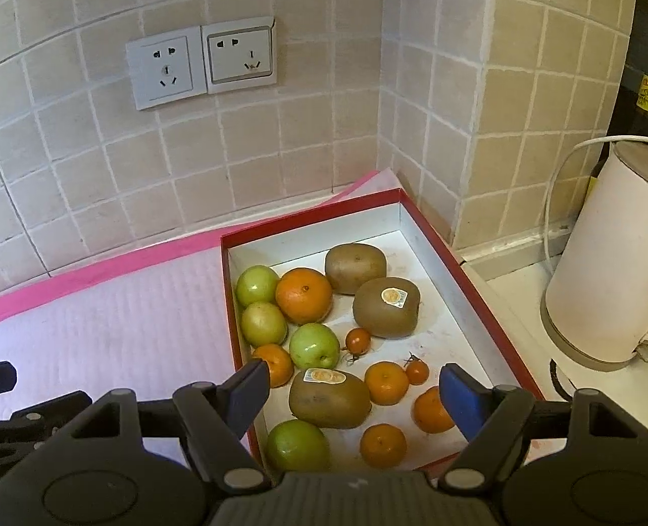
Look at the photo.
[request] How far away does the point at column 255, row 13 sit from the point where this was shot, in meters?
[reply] Close to 0.366 meters.
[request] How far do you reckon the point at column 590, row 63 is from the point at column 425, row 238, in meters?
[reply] My estimate is 0.311 meters.
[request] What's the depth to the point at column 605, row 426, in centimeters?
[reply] It's roughly 6.4 centimeters from the lens.
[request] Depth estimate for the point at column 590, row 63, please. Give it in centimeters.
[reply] Somewhere near 32.2 centimeters.
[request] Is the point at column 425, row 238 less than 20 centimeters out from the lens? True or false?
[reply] False.
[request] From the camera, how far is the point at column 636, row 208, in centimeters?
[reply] About 26.0 centimeters from the camera.
